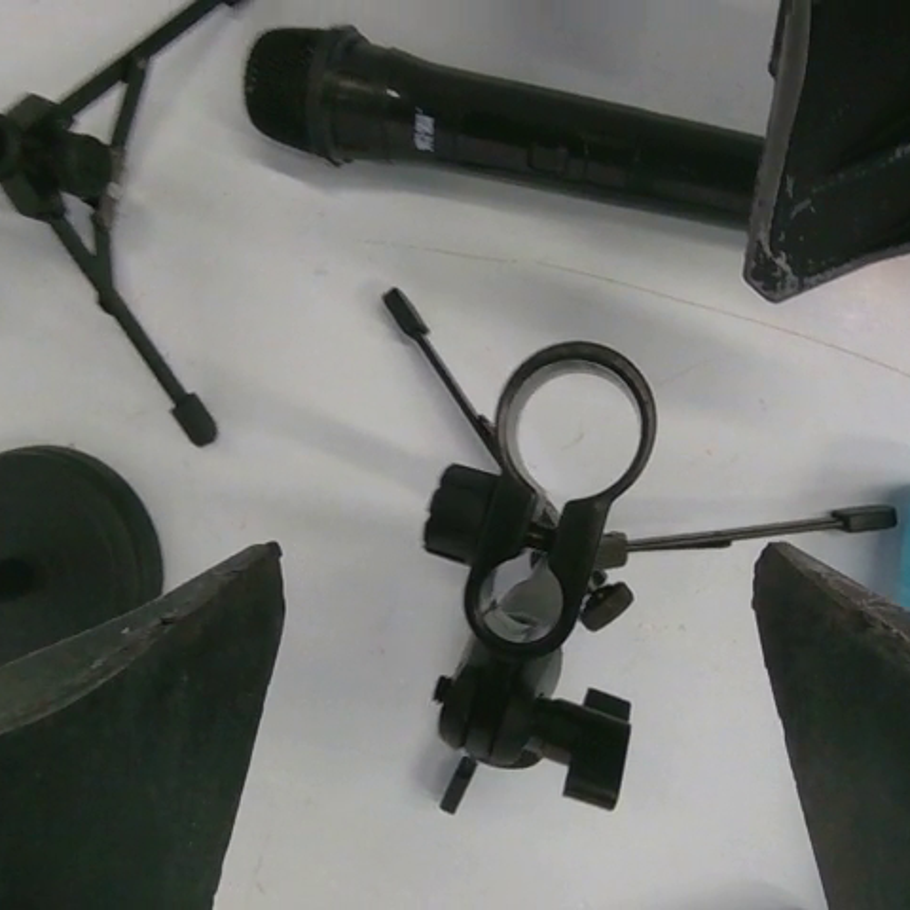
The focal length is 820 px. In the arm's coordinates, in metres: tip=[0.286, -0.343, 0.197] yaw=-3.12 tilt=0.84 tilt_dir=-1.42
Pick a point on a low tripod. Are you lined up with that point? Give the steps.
Low tripod: pixel (55, 165)
Going straight down, the gripper lands at: (518, 560)
Offset right in the picture ≈ -0.184 m
Offset up in the picture ≈ 0.119 m
Picture right, in the arm's axes = (cos(yaw), sin(yaw)) = (cos(-3.12), sin(-3.12)) = (-1.000, -0.022)
Picture up, in the arm's axes = (-sin(yaw), cos(yaw)) = (0.022, -1.000)
Move = offset right * picture right + offset up * picture up = -0.184 * (-1.000, -0.022) + 0.119 * (0.022, -1.000) = (0.187, -0.115) m
Goal = tip + move = (0.286, -0.343) + (0.187, -0.115) = (0.473, -0.458) m
Length of the move = sqrt(0.187^2 + (-0.115)^2) = 0.220 m
Lined up (within 0.02 m)? 0.220 >= 0.02, so no
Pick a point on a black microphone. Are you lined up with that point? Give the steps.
Black microphone: pixel (351, 99)
Going straight down, the gripper lands at: (518, 560)
Offset right in the picture ≈ -0.082 m
Offset up in the picture ≈ 0.143 m
Picture right, in the arm's axes = (cos(yaw), sin(yaw)) = (cos(-3.12), sin(-3.12)) = (-1.000, -0.022)
Picture up, in the arm's axes = (-sin(yaw), cos(yaw)) = (0.022, -1.000)
Move = offset right * picture right + offset up * picture up = -0.082 * (-1.000, -0.022) + 0.143 * (0.022, -1.000) = (0.085, -0.141) m
Goal = tip + move = (0.286, -0.343) + (0.085, -0.141) = (0.371, -0.484) m
Length of the move = sqrt(0.085^2 + (-0.141)^2) = 0.165 m
Lined up (within 0.02 m)? 0.165 >= 0.02, so no
